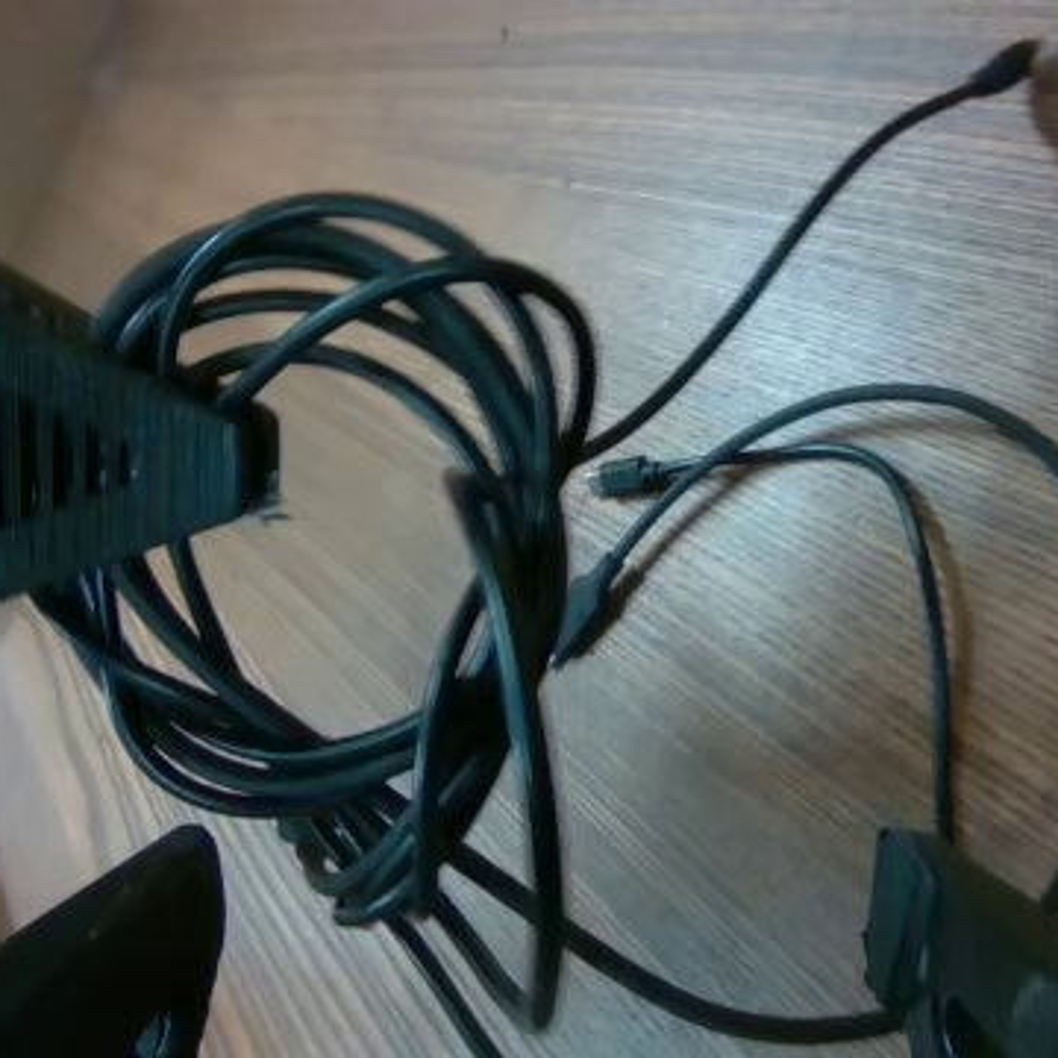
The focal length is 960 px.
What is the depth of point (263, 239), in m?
0.13
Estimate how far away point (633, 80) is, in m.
0.33
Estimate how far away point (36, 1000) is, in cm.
6.2
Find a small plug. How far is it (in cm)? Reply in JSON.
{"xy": [592, 592], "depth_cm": 27.9}
